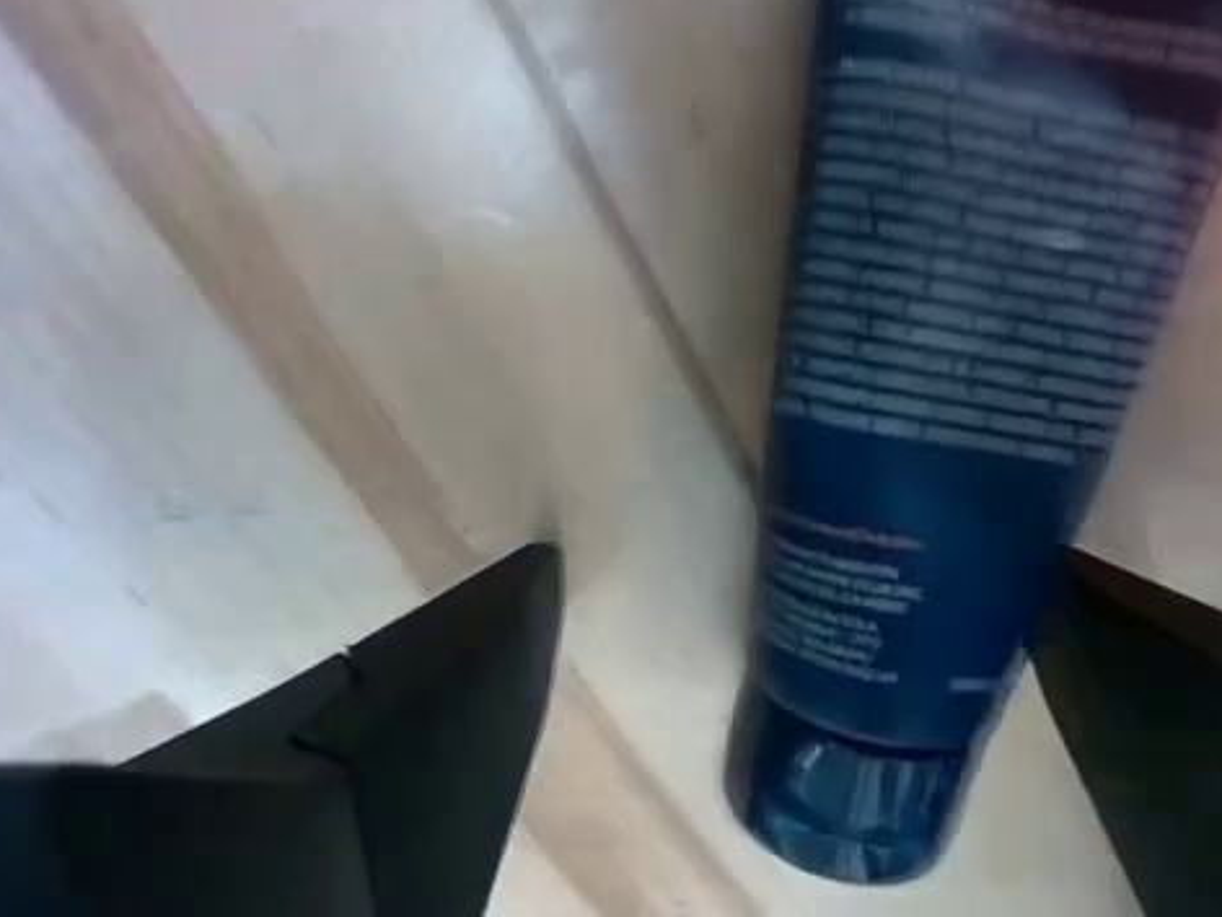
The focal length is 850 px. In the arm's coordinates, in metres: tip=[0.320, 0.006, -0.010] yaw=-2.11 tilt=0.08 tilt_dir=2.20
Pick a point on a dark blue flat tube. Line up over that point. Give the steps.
Dark blue flat tube: at (943, 428)
Spot straight below the gripper: (810, 590)
Gap right in the image: about 0.011 m
Gap up in the image: about 0.031 m
Image right, in the arm's axes = (cos(yaw), sin(yaw)) = (cos(-2.11), sin(-2.11)) = (-0.513, -0.858)
Image up, in the arm's axes = (-sin(yaw), cos(yaw)) = (0.858, -0.513)
Move = gap right * image right + gap up * image up = 0.011 * (-0.513, -0.858) + 0.031 * (0.858, -0.513) = (0.021, -0.025) m
Target = tip + move = (0.320, 0.006) + (0.021, -0.025) = (0.341, -0.019) m
Length of the move = sqrt(0.021^2 + (-0.025)^2) = 0.033 m
Lined up before moving (within 0.02 m)? 0.033 >= 0.02, so no
